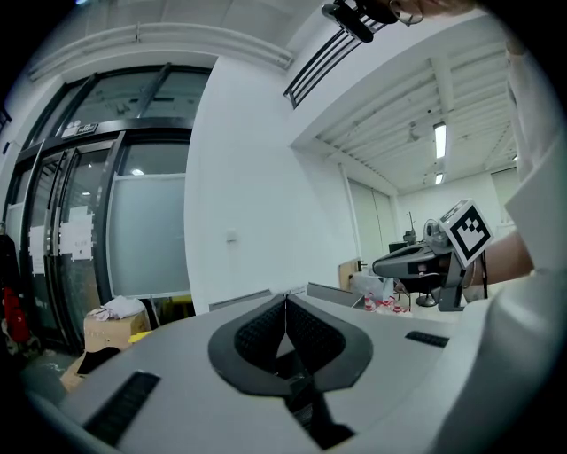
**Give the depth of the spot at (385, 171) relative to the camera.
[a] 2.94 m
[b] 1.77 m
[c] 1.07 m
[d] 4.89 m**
[a] 2.94 m

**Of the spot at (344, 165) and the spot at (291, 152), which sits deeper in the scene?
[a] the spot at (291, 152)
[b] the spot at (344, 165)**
[b] the spot at (344, 165)

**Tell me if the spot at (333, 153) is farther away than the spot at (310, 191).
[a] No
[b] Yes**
[b] Yes

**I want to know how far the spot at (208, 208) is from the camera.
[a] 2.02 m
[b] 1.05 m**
[b] 1.05 m

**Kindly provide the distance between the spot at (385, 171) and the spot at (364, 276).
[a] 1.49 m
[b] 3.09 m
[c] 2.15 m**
[b] 3.09 m

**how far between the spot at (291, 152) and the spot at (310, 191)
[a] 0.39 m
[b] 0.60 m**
[b] 0.60 m

